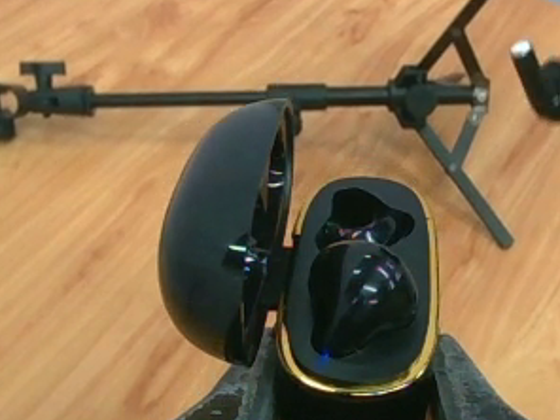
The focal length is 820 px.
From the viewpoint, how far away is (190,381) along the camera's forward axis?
44.6cm

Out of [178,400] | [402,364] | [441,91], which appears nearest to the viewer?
[402,364]

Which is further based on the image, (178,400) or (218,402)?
(178,400)

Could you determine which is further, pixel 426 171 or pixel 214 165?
pixel 426 171

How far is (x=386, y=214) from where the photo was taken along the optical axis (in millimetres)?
133

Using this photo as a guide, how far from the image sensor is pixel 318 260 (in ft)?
0.38

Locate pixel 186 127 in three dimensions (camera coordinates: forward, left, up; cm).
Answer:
(59.0, 6.4, 5.7)

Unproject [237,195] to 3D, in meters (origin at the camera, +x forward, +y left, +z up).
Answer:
(0.111, 0.005, 0.002)

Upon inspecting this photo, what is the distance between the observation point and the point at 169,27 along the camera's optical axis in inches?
26.65

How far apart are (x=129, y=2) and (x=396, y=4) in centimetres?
22.9

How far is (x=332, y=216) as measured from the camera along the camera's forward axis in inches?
5.10

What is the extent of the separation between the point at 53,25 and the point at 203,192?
592 millimetres

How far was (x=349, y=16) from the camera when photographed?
2.327ft

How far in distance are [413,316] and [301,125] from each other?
1.624 ft

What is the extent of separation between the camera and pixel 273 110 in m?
0.13

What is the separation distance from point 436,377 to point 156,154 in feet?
1.53

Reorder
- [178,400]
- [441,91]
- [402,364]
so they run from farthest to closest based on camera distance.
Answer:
[441,91], [178,400], [402,364]

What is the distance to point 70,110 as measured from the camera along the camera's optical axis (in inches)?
21.67

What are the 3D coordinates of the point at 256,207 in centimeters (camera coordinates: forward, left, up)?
(11.0, 0.3, 0.0)

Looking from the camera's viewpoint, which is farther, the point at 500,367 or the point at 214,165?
the point at 500,367

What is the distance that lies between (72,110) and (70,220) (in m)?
0.08

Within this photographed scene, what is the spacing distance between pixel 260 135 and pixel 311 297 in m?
0.03

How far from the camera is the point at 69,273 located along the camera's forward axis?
1.616 ft
